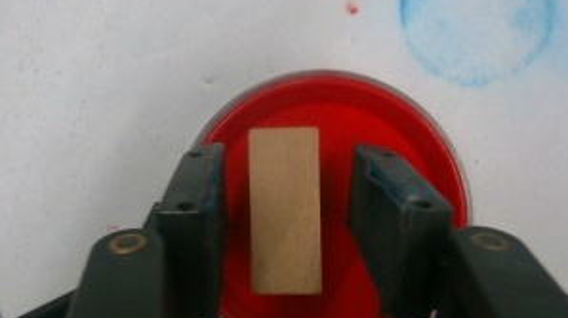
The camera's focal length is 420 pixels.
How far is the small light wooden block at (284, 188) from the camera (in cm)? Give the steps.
Physical size ≈ 3.3 cm
Edges: (283, 128), (286, 293)
Apparent size = √((286 − 283)² + (293 − 128)²) = 165 px
Distance = focal length × physical size ÷ apparent size = 420 × 3.3 ÷ 165 = 8.4 cm
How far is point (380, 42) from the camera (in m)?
0.12
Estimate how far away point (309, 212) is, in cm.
8.1
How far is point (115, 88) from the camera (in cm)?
12.9
